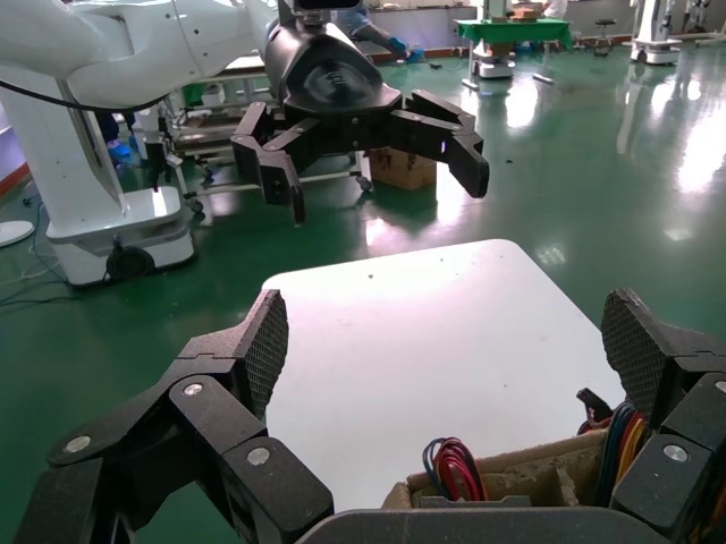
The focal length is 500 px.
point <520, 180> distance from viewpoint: 125.8 in
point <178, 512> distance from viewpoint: 51.7 in
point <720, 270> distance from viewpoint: 85.4 in
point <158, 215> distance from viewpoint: 87.8 in
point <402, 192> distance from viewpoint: 123.9 in
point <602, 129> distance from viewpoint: 156.9 in
